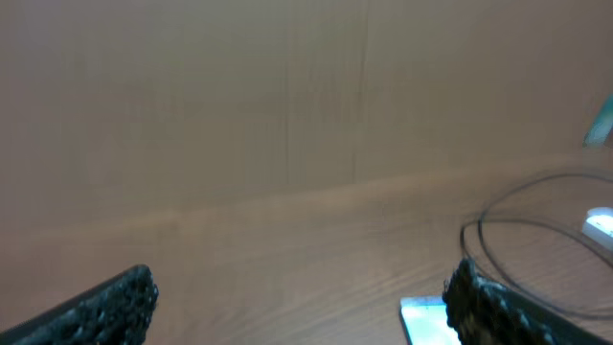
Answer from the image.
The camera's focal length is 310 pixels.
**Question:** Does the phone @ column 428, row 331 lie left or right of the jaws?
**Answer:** right

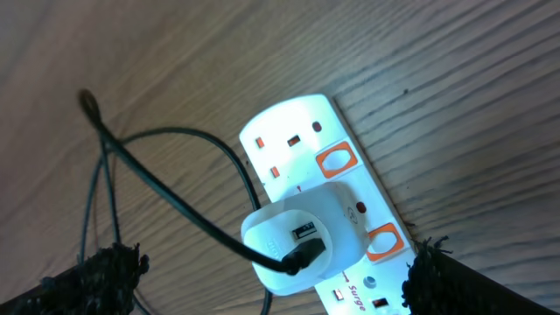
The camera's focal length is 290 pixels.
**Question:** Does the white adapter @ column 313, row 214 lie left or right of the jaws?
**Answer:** right

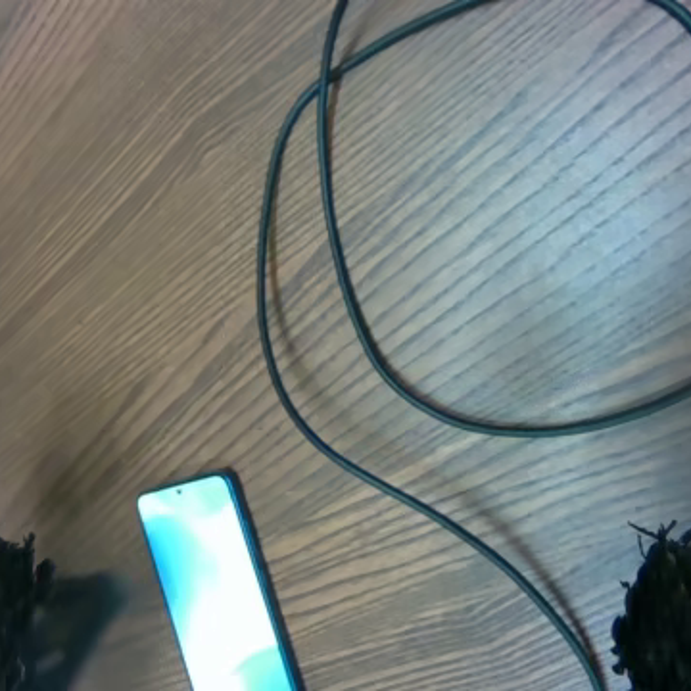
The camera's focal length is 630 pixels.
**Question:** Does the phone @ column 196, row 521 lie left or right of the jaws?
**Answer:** left

